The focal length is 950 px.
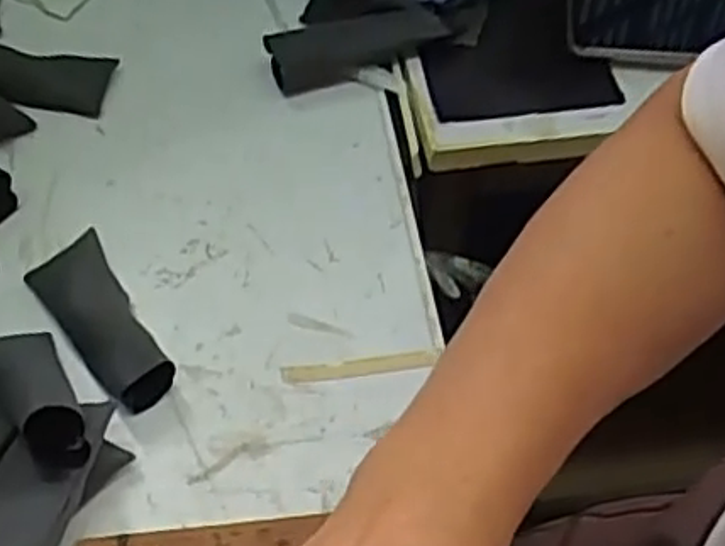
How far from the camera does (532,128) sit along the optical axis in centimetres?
55.8

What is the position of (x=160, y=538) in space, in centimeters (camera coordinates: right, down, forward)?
(-8.7, 11.4, 39.8)

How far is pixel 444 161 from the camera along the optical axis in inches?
22.00

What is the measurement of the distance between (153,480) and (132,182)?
7.19 inches

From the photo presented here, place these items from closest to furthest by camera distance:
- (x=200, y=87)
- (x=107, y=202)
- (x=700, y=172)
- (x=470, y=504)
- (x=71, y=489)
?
(x=470, y=504)
(x=700, y=172)
(x=71, y=489)
(x=107, y=202)
(x=200, y=87)

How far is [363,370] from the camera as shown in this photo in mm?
466

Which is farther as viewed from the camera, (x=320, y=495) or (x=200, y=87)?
(x=200, y=87)

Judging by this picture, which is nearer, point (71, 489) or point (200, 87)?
point (71, 489)

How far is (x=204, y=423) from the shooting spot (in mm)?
446

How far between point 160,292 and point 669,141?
0.870ft

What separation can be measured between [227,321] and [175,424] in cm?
6.4

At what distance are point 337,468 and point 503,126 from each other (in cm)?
23.2

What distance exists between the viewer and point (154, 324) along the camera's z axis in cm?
48.0

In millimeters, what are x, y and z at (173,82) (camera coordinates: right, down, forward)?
(-117, -117, 591)

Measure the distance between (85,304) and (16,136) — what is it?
5.59 inches

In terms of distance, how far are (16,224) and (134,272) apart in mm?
79

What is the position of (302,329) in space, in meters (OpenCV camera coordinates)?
(-0.031, 0.029, 0.481)

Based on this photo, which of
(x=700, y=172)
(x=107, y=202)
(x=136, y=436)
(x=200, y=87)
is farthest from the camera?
(x=200, y=87)

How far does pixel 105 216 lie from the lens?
0.515m

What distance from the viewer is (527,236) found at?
13.40 inches

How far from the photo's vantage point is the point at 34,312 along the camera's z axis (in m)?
0.480

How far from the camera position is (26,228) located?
519 millimetres

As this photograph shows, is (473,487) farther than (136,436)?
No
